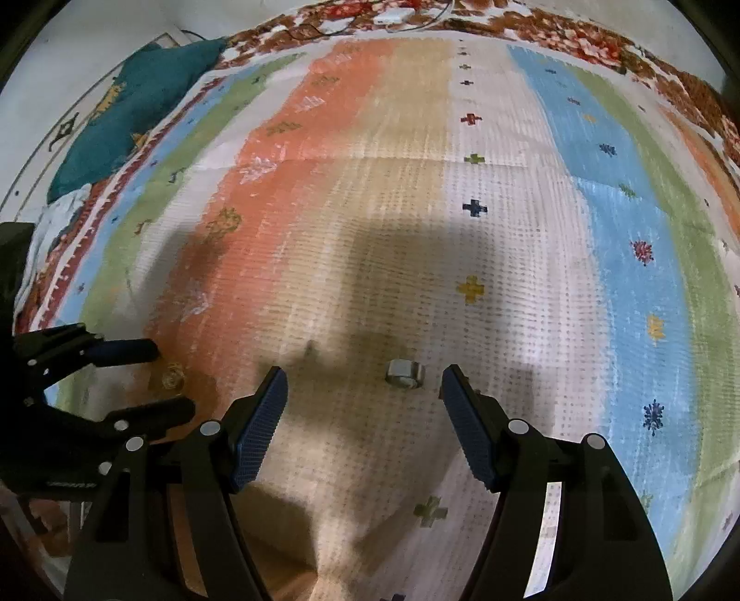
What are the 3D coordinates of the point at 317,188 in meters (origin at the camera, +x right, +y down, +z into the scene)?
(-0.039, -0.087, 0.202)

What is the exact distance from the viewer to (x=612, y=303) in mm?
126

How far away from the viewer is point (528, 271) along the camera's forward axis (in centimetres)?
14.5

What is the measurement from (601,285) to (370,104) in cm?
27.2

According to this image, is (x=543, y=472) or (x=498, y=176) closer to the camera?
(x=543, y=472)

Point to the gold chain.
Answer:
[172,377]

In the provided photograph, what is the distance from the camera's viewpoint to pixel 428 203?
17.7cm

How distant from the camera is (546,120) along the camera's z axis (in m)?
0.200

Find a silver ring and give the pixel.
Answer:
(405, 373)

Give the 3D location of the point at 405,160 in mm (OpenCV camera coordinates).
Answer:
(29, -110, 199)

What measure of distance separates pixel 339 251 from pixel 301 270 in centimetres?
2.6

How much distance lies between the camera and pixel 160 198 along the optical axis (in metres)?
0.256

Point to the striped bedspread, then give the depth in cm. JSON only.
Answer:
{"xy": [601, 231], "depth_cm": 14.4}

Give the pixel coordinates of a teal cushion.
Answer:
(134, 116)

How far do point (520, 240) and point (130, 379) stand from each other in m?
0.302

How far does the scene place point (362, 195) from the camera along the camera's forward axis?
0.190 metres

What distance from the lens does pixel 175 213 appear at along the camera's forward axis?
0.764 ft

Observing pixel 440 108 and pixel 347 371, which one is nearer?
pixel 347 371

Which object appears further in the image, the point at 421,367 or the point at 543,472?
the point at 421,367

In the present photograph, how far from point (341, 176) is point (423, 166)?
6.3 cm

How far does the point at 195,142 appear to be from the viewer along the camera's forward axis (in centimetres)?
30.0
